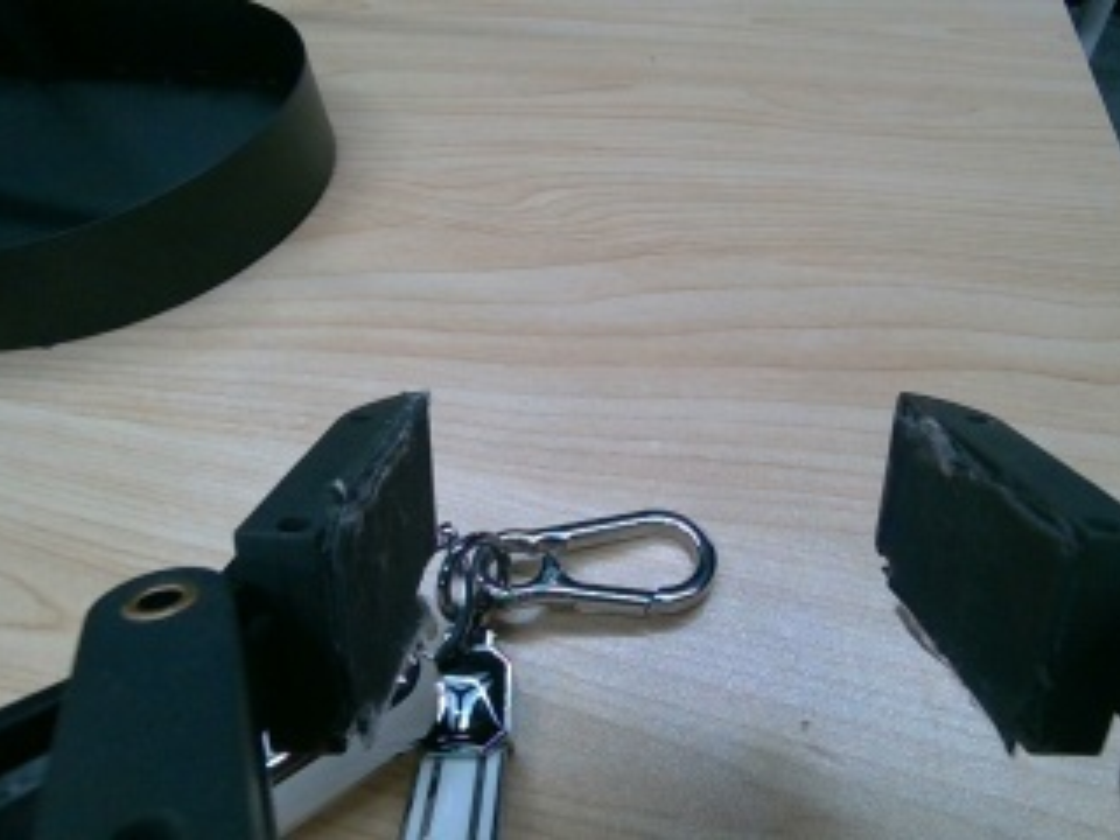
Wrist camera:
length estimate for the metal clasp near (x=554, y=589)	4.5 cm
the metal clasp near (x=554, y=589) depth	14.1 cm
